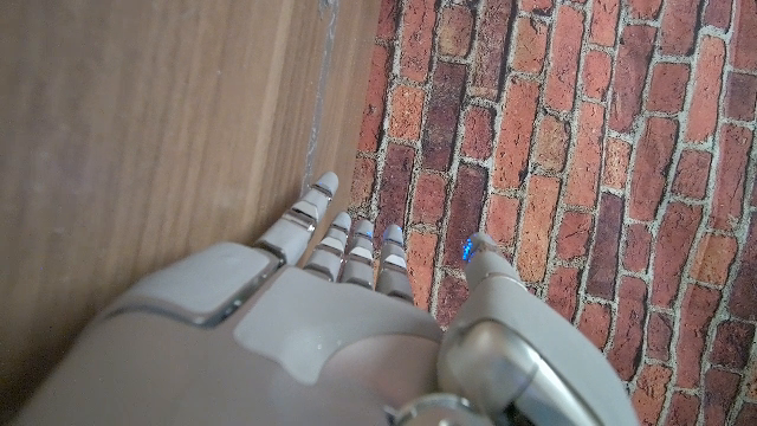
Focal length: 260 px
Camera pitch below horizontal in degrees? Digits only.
1
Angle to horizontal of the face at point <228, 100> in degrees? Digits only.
0
